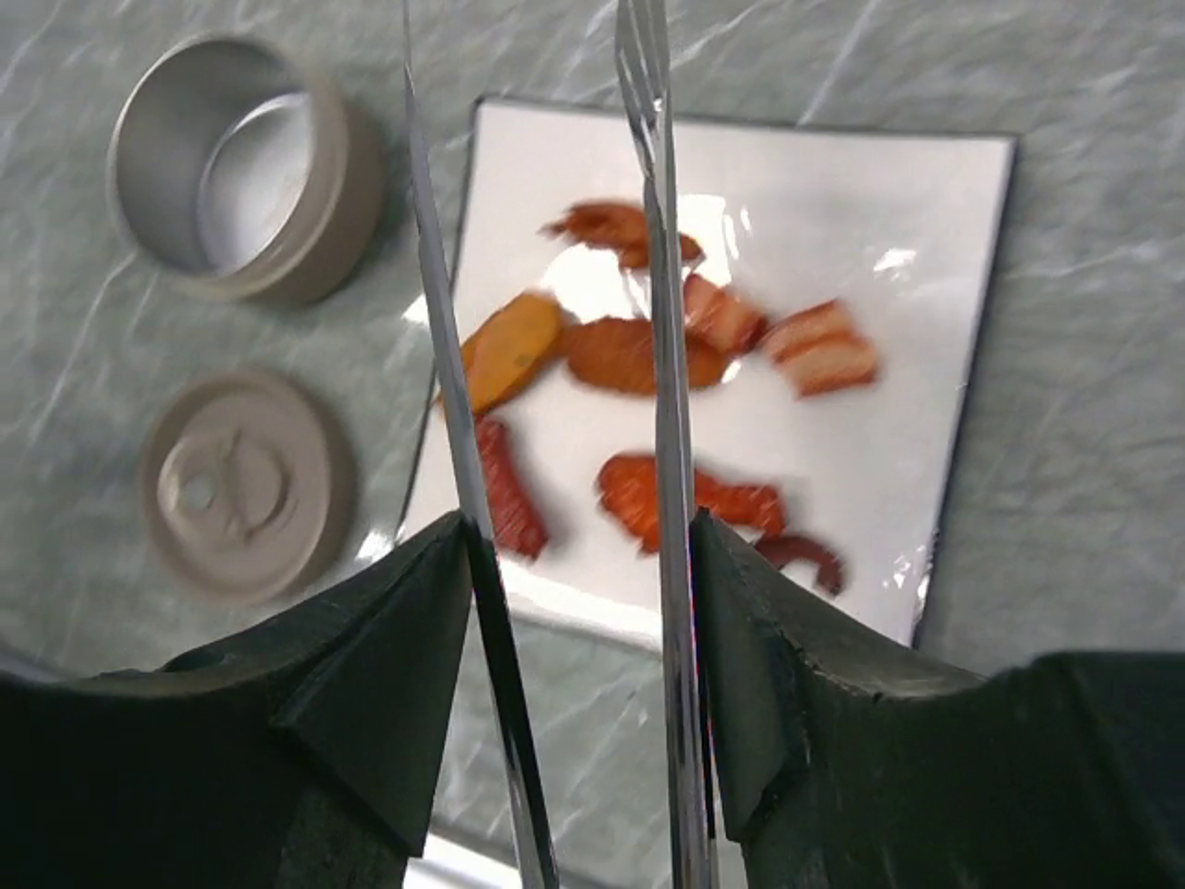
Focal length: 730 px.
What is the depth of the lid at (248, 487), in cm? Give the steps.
Real span ≈ 11.0 cm
Endpoints: (220, 376), (275, 595)
Apparent span = √((275 - 220)² + (595 - 376)²) = 226 px
Distance = focal length × real span / apparent span = 730 × 11.0 / 226 = 35.5 cm
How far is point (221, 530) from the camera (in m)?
0.35
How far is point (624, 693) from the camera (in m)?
0.31
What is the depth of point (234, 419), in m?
0.35
